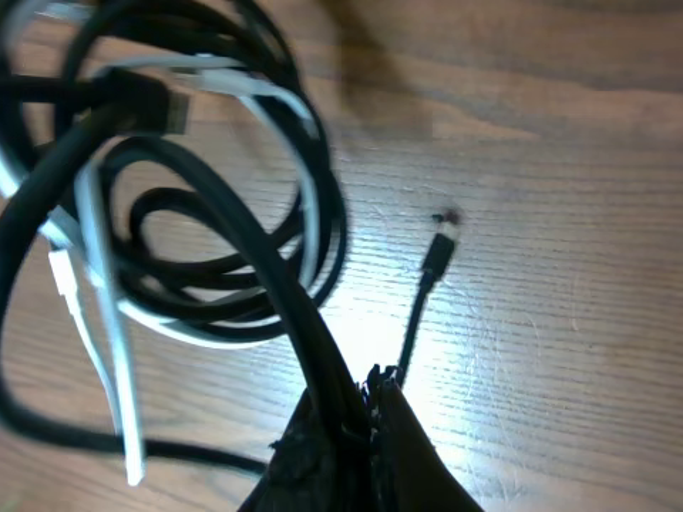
what depth is the surface at column 505, row 489 at 24.8cm
Taking 9cm as the threshold, is the surface at column 574, row 198 beyond it from the camera? Yes or no? Yes
The surface at column 524, row 334 to the surface at column 505, row 489, how far? 9.5cm
What depth does the camera see the surface at column 596, row 320 at? 20.4cm
How much farther away does the surface at column 396, row 320 sit than the surface at column 636, row 36? 6.3cm
30cm — is the surface at column 441, row 406 closer than that to the camera? Yes or no? Yes
Range to the surface at column 524, row 334? 21.5cm
Between the surface at column 596, row 320 and the surface at column 396, row 320, how far is it? 8.9cm
